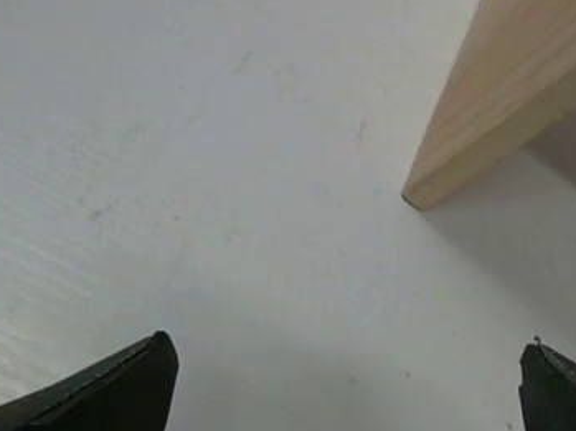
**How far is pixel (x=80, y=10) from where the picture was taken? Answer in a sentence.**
Judging by eye, pixel (x=80, y=10) is 286mm from the camera.

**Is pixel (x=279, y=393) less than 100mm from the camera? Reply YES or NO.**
NO

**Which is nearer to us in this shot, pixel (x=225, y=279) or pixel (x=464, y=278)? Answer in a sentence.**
Out of pixel (x=225, y=279) and pixel (x=464, y=278), closest to the camera is pixel (x=225, y=279).

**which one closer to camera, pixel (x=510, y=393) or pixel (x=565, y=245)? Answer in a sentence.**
Between pixel (x=510, y=393) and pixel (x=565, y=245), the one more in the foreground is pixel (x=510, y=393).

